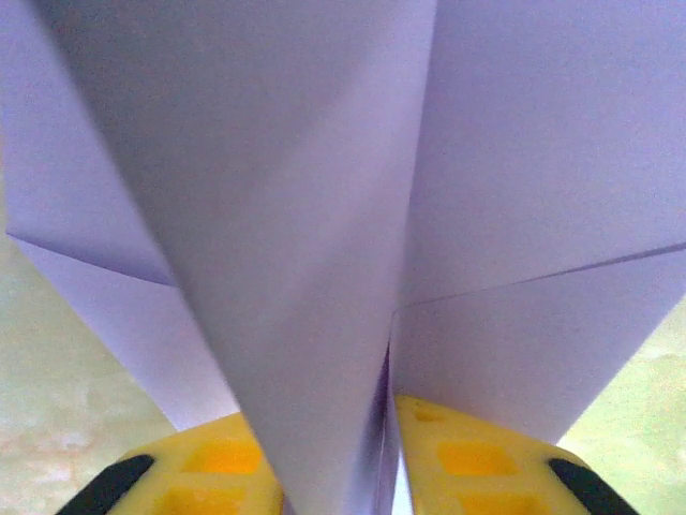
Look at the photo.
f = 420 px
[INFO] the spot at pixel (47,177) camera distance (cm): 7
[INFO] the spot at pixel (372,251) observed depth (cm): 7
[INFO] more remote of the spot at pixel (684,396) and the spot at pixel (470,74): spot at pixel (684,396)
